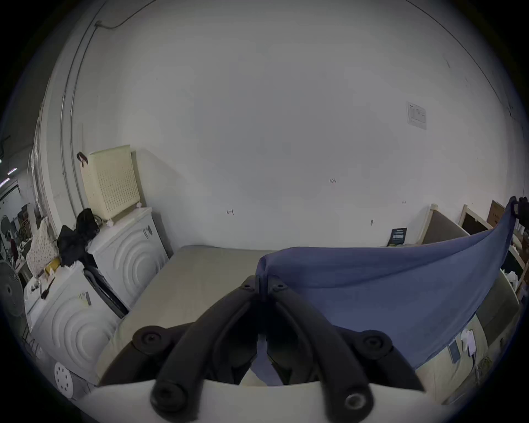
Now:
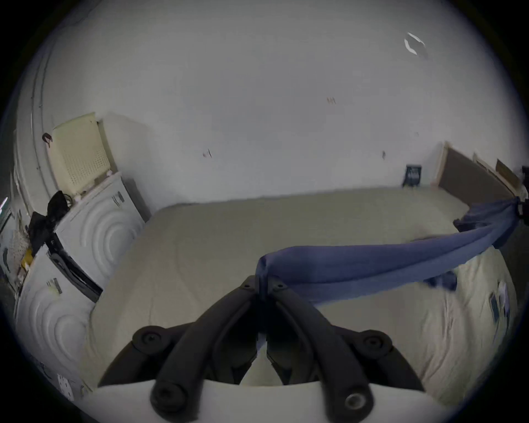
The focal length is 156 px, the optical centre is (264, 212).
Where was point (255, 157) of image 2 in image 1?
[269, 221]
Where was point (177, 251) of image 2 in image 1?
[204, 288]
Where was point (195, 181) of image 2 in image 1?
[217, 230]
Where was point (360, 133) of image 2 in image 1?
[354, 208]
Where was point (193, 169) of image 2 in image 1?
[217, 221]
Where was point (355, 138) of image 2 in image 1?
[349, 212]
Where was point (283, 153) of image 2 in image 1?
[291, 221]
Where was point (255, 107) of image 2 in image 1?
[274, 184]
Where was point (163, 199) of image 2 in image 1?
[186, 237]
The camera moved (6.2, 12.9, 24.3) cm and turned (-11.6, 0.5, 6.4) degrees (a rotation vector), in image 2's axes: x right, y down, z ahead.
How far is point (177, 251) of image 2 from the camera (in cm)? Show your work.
Match in image 1: (204, 288)
Lens distortion: too large to triangulate
Estimated depth: about 54.9 cm
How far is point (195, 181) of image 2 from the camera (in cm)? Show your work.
Match in image 1: (217, 230)
Lens distortion: too large to triangulate
Estimated depth: about 83.4 cm
